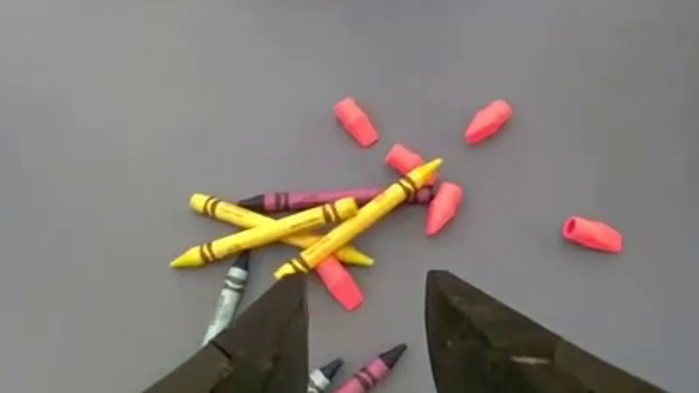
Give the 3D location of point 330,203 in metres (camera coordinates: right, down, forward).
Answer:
(-0.009, 0.003, 0.241)

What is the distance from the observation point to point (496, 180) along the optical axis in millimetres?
262

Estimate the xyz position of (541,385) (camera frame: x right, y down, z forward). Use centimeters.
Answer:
(2.2, 2.2, 6.4)

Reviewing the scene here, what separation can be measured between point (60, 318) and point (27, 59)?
0.160 meters

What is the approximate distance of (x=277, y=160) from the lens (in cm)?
27.1

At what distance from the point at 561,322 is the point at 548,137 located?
0.089 meters

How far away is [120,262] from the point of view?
0.255 metres

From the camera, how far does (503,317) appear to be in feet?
0.275

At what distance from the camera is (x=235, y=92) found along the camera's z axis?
0.946ft

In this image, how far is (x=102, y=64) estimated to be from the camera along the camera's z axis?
0.301 metres

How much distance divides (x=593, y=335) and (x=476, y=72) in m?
0.138

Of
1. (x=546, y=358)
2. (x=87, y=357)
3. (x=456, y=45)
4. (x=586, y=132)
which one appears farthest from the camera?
(x=456, y=45)

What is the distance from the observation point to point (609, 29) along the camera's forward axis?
29.1cm

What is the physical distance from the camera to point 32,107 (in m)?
0.292

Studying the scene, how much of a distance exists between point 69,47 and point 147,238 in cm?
13.5

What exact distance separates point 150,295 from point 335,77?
14.5 cm

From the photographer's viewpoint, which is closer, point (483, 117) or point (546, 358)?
point (546, 358)

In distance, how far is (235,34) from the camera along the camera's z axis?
0.303m

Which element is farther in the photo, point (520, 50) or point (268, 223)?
point (520, 50)

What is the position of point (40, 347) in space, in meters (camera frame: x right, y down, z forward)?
(-0.145, 0.070, 0.240)

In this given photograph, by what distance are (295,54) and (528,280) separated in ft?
0.546

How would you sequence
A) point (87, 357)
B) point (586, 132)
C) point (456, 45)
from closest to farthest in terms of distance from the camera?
1. point (87, 357)
2. point (586, 132)
3. point (456, 45)

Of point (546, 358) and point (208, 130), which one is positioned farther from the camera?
point (208, 130)
